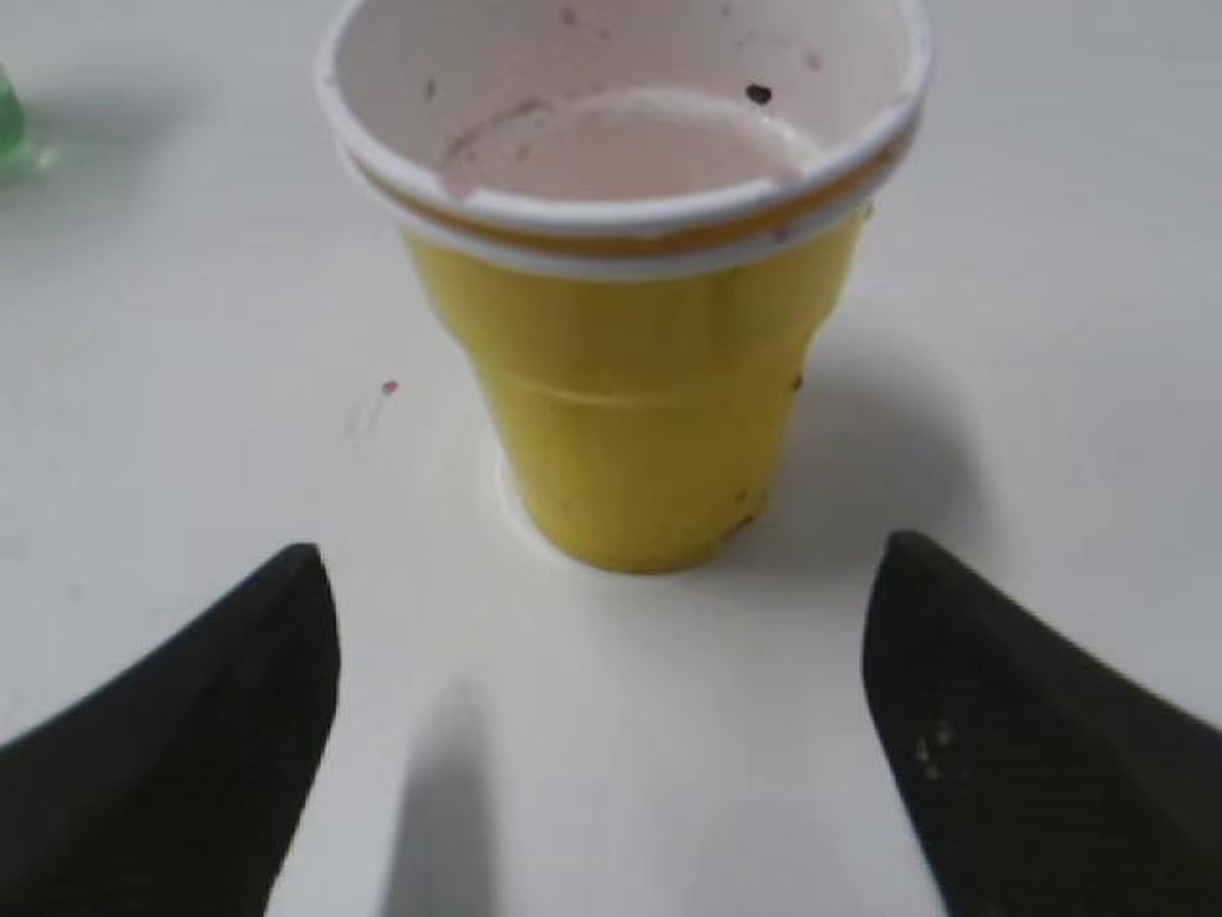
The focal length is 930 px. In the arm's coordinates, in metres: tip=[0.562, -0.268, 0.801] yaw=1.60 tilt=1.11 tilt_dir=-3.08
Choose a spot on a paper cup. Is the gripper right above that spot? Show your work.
Paper cup: at (627, 285)
Where the gripper would land: (617, 715)
Gap right in the image ≈ 0.004 m
Gap up in the image ≈ 0.016 m
Image right, in the arm's axes = (cos(yaw), sin(yaw)) = (cos(1.60), sin(1.60)) = (-0.029, 1.000)
Image up, in the arm's axes = (-sin(yaw), cos(yaw)) = (-1.000, -0.029)
Move = gap right · image right + gap up · image up = 0.004 · (-0.029, 1.000) + 0.016 · (-1.000, -0.029) = (-0.016, 0.004) m
Goal = tip + move = (0.562, -0.268) + (-0.016, 0.004) = (0.546, -0.264) m
Length of the move = √((-0.016)² + 0.004²) = 0.016 m
Lined up (within 0.02 m)? 0.016 < 0.02, so yes
